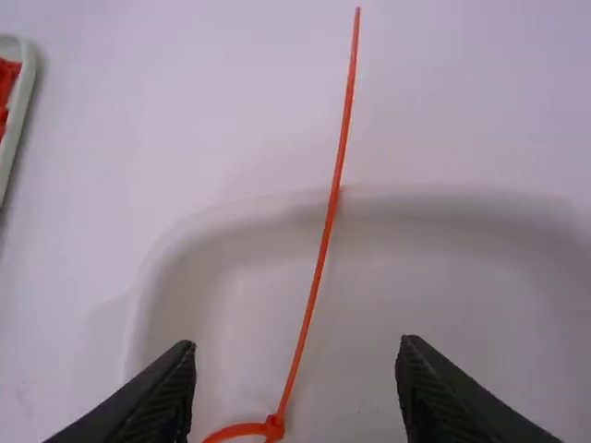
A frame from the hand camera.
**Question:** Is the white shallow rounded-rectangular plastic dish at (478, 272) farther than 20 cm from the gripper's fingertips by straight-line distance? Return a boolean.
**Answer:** False

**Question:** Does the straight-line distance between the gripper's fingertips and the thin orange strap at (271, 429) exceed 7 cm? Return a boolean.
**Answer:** True

